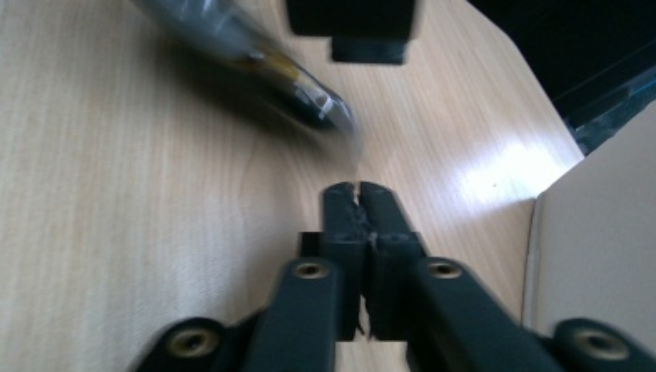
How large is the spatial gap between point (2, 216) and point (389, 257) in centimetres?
7.7

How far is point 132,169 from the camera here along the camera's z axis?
0.092m

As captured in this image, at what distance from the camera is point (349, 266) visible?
73mm

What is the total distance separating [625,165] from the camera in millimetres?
194

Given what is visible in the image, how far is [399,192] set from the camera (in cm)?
16.2

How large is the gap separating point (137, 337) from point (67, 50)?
0.078 meters

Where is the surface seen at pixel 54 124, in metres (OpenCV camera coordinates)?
(-0.066, -0.015, 0.086)

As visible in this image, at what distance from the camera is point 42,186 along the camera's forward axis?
78 millimetres

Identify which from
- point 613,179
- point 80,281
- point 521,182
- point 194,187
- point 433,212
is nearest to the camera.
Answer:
point 80,281

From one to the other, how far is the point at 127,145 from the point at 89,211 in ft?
0.069

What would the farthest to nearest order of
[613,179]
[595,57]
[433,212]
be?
1. [595,57]
2. [613,179]
3. [433,212]

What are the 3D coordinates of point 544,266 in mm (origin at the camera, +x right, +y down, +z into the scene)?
(114, 42, 190)

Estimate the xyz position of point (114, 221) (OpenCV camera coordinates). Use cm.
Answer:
(-5.0, 0.8, 8.3)

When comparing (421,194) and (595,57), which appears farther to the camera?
(595,57)

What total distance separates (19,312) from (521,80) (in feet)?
1.664

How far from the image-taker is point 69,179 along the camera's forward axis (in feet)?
0.269

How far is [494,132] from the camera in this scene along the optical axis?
284 mm

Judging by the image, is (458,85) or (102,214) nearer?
(102,214)

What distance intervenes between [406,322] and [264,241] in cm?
5.0

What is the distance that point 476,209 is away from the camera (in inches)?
7.82

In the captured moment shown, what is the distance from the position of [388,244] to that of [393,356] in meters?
0.056

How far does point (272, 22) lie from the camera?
16.7 centimetres

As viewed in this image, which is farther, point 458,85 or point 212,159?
point 458,85
